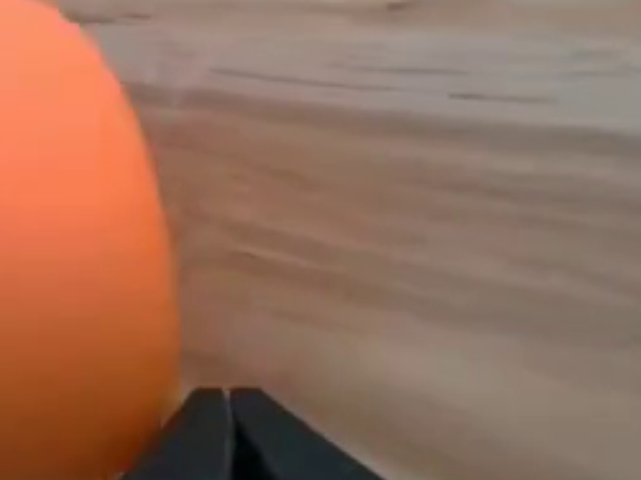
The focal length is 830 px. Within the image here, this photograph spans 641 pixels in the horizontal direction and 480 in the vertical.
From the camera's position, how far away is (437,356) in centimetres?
12.0

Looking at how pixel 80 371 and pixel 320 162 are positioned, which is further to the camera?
pixel 320 162

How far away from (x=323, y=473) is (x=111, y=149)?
0.167 feet

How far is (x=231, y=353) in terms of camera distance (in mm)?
132

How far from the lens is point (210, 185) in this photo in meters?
0.14

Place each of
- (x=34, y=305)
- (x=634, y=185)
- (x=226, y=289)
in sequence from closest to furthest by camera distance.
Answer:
(x=34, y=305)
(x=634, y=185)
(x=226, y=289)

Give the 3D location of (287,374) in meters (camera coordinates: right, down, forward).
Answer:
(-0.006, 0.021, 0.128)

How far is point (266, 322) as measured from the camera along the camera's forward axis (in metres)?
0.13

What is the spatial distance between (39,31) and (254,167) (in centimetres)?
4.0

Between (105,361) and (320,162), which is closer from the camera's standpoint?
(105,361)

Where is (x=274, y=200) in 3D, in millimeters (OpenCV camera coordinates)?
(-8, -6, 131)

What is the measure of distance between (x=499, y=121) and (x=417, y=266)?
2.2cm

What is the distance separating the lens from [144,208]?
10.6 cm

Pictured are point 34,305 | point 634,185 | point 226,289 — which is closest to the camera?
point 34,305

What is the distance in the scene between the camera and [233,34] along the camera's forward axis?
0.14 m

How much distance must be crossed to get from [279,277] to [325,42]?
0.04m

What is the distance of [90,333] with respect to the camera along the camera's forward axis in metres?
0.10

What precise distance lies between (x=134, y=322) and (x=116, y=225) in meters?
0.01

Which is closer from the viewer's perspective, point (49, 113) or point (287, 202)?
point (49, 113)

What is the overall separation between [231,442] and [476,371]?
0.04 m

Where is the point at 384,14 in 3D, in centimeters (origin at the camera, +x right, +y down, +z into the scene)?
(0.9, -3.3, 12.7)

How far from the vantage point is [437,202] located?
0.399ft

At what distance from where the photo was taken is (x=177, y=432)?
87 mm
